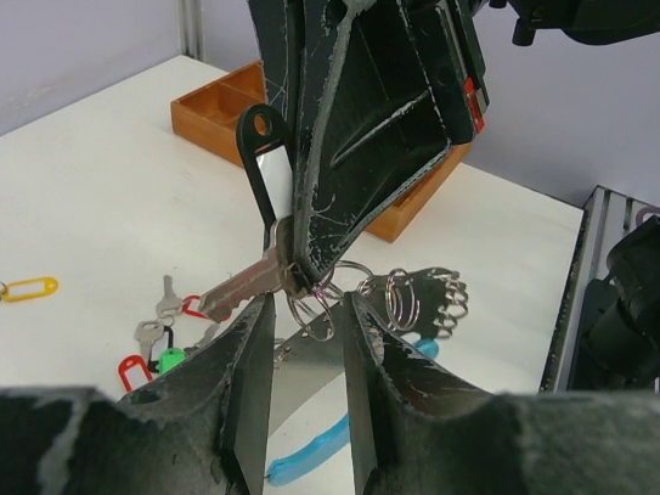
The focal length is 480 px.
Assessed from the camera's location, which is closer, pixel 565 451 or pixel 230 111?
pixel 565 451

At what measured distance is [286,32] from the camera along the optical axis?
153mm

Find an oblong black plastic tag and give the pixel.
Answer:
[265, 174]

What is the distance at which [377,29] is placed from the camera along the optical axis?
0.159m

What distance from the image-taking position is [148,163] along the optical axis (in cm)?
60.0

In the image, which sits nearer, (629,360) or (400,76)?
(400,76)

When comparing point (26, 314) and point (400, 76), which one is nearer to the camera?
point (400, 76)

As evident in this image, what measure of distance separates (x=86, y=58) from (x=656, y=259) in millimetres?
764

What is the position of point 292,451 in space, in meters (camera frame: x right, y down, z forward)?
(-0.029, 0.159, 0.369)

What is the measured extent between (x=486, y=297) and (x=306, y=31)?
0.421 metres

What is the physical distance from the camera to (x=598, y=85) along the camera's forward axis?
0.615m

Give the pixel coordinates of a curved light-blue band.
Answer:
(308, 454)

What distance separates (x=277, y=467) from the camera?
334 mm

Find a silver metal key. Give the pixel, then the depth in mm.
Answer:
[244,292], 123 mm

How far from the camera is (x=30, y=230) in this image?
49.3 centimetres

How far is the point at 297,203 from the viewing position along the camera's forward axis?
14.0 centimetres

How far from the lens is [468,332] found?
47.5cm

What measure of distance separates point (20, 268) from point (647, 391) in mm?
611

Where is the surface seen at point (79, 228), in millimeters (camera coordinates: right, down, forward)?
(-273, -21, 505)

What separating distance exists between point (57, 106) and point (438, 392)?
29.89 inches
